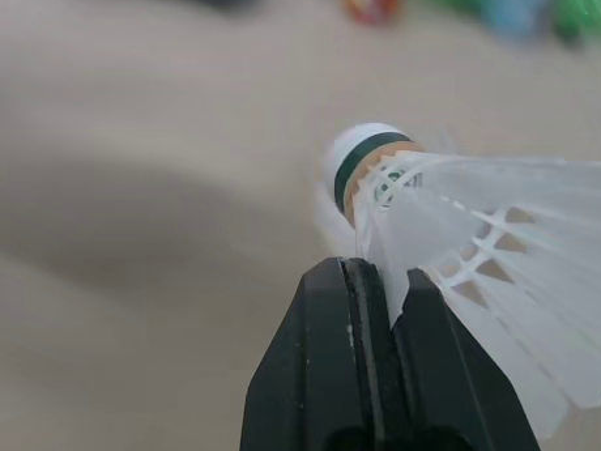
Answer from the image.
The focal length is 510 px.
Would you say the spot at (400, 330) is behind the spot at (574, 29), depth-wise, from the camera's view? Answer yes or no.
no
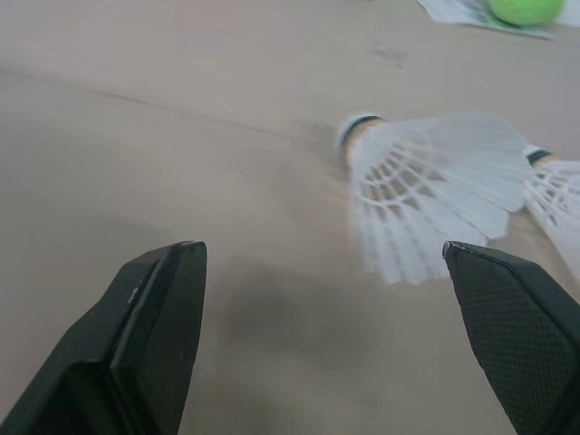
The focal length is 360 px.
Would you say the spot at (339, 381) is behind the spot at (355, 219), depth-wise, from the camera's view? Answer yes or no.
no
